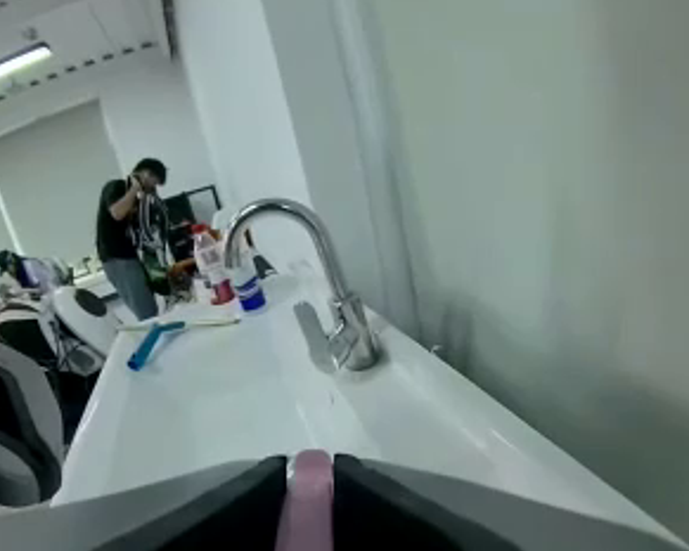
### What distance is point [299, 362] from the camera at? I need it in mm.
572 millimeters

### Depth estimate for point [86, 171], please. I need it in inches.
131.0 inches

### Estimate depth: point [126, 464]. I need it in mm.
412 millimeters

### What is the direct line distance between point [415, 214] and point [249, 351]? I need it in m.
0.416 meters

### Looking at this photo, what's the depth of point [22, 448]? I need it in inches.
4.8 inches

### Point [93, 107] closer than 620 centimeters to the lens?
yes

